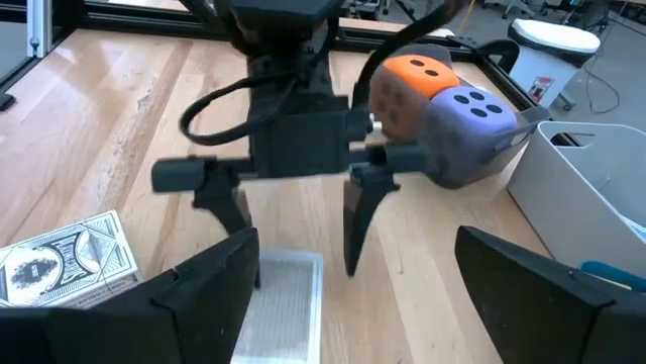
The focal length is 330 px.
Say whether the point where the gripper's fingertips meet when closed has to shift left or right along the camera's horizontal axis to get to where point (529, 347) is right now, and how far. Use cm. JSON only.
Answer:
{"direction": "right", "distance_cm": 3.6}

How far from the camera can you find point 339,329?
0.797 feet

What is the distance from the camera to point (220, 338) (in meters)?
0.077

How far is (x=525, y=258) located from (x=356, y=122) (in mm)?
149

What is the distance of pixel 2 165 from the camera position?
1.016 feet

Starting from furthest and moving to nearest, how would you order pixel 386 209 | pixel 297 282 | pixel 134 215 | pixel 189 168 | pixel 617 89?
pixel 617 89
pixel 386 209
pixel 134 215
pixel 297 282
pixel 189 168

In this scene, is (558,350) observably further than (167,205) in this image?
No

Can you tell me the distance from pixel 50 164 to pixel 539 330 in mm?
406

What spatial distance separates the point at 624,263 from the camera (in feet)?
0.821

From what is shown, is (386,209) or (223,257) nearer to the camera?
(223,257)

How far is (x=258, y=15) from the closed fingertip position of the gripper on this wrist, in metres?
0.105

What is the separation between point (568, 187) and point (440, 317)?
172mm

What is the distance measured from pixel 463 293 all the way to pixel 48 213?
1.195 ft

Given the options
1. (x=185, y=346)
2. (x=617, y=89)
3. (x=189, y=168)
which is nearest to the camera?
(x=185, y=346)

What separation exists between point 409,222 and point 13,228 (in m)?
0.346

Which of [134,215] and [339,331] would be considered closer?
[339,331]

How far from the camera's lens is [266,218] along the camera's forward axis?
1.009ft

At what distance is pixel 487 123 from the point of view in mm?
325

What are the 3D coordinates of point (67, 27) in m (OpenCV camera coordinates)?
(-0.414, -0.251, 0.519)

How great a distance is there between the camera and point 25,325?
34 mm

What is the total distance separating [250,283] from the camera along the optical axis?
0.318 feet

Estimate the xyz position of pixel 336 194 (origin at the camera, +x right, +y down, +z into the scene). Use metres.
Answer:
(0.013, 0.011, 0.343)

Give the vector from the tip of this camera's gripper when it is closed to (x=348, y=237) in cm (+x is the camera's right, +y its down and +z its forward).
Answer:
(0.9, 2.3, 14.9)

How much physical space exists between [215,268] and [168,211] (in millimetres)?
253

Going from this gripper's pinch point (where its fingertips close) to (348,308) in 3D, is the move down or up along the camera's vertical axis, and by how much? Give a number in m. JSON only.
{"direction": "down", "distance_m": 0.079}

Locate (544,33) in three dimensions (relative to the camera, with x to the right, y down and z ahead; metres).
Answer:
(1.192, -0.813, 1.748)

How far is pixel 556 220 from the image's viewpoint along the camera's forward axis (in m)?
0.313
